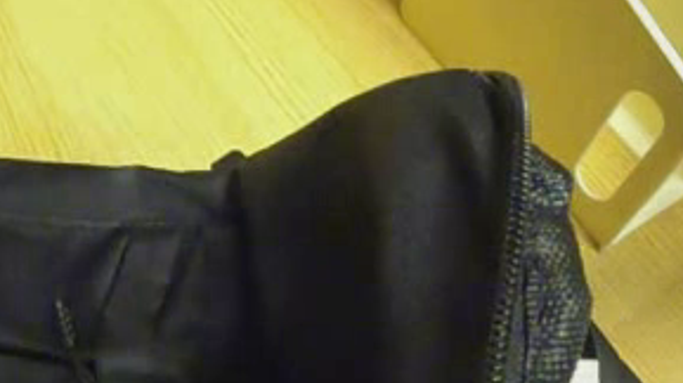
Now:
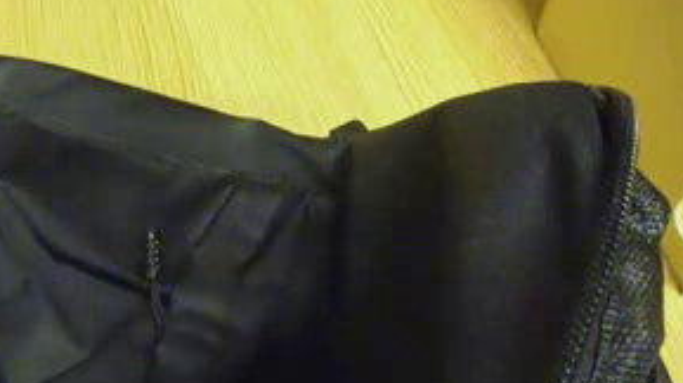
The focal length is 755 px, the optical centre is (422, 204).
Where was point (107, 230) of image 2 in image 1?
[13, 304]
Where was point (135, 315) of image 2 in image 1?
out of view
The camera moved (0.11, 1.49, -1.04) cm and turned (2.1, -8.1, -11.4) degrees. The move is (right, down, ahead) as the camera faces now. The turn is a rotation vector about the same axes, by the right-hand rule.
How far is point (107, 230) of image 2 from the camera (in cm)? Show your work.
In image 1: (13, 304)
Lens distortion: too large to triangulate
Depth by eye: about 31.5 cm
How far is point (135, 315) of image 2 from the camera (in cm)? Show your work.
In image 1: out of view, so can't triangulate
Depth by eye: about 30.1 cm
